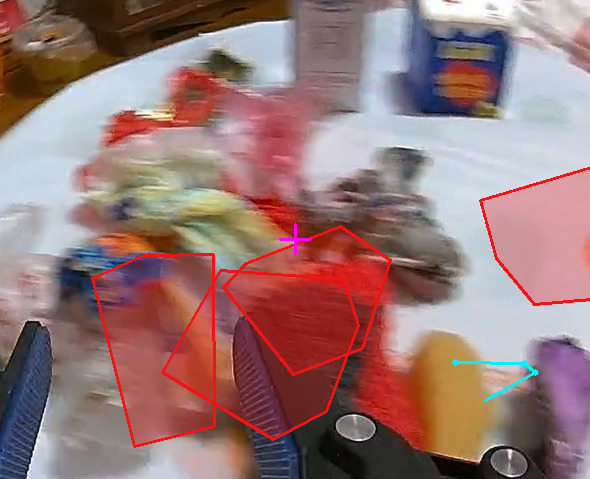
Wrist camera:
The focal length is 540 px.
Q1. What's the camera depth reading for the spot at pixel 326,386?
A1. 96 millimetres

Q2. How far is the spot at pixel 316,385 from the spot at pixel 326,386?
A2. 2 millimetres

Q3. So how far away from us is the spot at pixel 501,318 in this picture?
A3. 264 millimetres

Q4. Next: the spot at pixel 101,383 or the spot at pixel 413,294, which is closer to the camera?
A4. the spot at pixel 101,383

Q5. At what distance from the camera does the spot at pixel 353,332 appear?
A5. 203 millimetres

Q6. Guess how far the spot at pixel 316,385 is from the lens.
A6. 96 millimetres

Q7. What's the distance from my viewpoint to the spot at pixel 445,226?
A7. 310 millimetres

